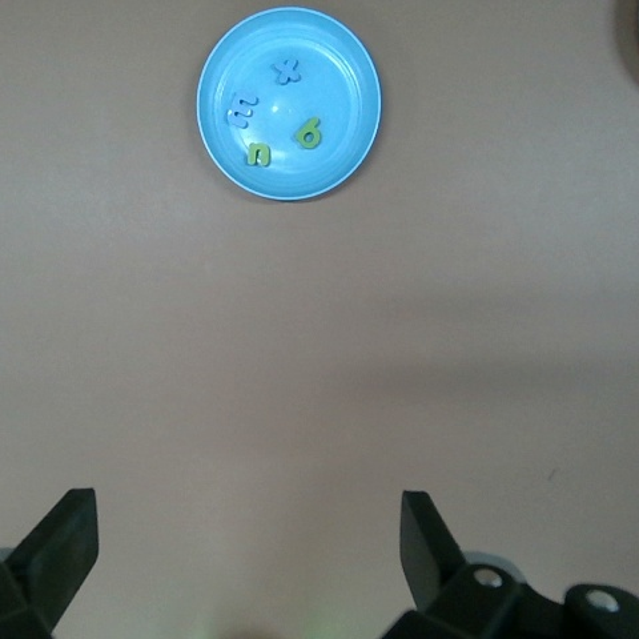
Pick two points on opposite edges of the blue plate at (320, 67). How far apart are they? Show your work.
Actual size ≈ 20.0 cm
Opposite edges: (196, 103), (381, 103)
Size in the image = 381 − 196 = 185 px
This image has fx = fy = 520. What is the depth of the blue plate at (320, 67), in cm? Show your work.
Depth = focal length × actual size / size in the image = 520 × 20.0 / 185 = 56.2 cm
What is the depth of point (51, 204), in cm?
60.4
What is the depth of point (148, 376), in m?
0.635
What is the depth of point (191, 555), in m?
0.675
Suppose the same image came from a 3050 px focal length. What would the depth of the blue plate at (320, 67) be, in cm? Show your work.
Depth = focal length × actual size / size in the image = 3050 × 20.0 / 185 = 329.7 cm
